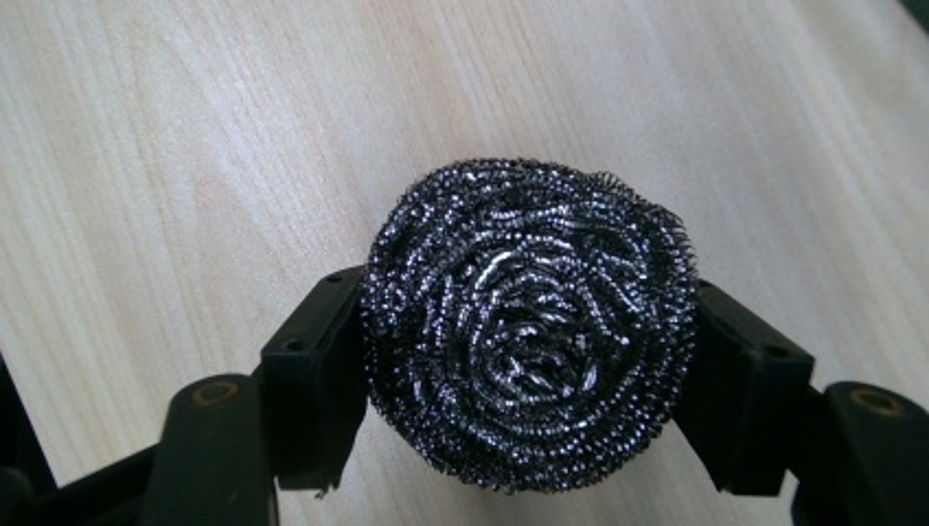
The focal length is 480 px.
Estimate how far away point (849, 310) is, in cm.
11.4
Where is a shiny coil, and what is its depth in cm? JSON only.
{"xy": [531, 283], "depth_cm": 6.7}
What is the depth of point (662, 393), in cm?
7.0
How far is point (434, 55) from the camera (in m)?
0.118
